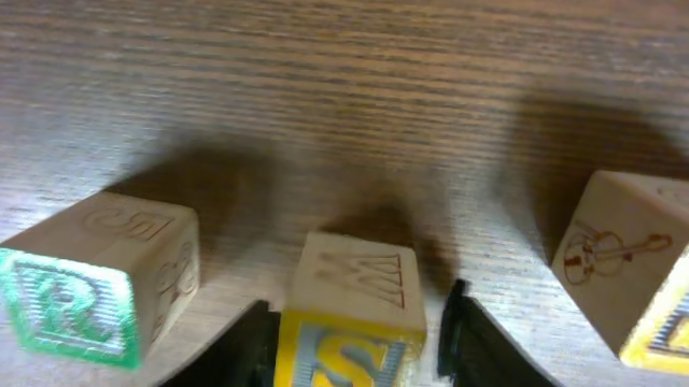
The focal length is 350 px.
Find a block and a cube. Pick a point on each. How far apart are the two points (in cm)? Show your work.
Block: pixel (99, 268), depth ≈ 7.2 cm
Cube: pixel (620, 262), depth ≈ 7.1 cm
Gap in the image plane ≈ 10.8 cm
Depth gap = 7.2 - 7.1 = 0.1 cm
Total distance = √(gap in the image plane² + depth gap²) = √(10.8² + 0.1²) = 10.8 cm
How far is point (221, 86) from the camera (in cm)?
8.4
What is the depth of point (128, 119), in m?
0.090
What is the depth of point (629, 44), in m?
0.072
